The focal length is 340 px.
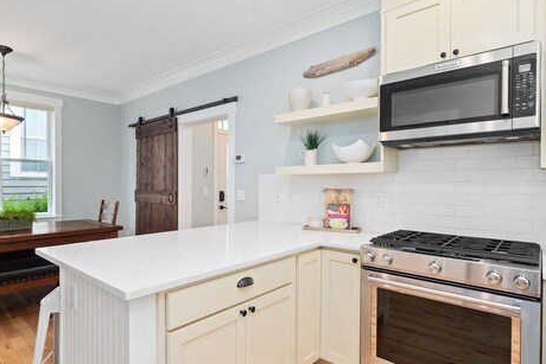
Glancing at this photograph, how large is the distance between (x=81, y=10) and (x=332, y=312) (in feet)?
9.61

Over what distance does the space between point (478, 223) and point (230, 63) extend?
8.76 feet

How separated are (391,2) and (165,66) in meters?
2.68

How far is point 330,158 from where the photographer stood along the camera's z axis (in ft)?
9.10

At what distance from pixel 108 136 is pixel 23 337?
129 inches

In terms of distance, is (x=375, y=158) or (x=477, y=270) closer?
(x=477, y=270)

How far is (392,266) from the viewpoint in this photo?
1790mm

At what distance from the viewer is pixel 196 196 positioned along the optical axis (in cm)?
440

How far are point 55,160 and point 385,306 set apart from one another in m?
4.60

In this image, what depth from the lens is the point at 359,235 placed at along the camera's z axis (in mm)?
2376

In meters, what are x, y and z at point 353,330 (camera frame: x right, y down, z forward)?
(0.46, 0.88, 2.02)

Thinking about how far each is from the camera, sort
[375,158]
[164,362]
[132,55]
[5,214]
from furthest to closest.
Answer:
[132,55]
[5,214]
[375,158]
[164,362]

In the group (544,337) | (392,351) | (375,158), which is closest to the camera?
(544,337)

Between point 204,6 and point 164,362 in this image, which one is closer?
point 164,362

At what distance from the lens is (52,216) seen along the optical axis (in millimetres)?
4442

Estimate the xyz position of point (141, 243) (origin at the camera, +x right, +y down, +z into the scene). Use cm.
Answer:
(-75, 35, 186)

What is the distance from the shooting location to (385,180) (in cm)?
249

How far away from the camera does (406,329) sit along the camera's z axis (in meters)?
1.77

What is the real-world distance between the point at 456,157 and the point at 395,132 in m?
0.46

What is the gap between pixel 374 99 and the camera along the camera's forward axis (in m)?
2.28

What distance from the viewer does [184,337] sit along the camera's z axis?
4.16 feet

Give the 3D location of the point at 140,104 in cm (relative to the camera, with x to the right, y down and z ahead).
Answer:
(-194, -112, 478)

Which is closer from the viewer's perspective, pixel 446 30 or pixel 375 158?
pixel 446 30
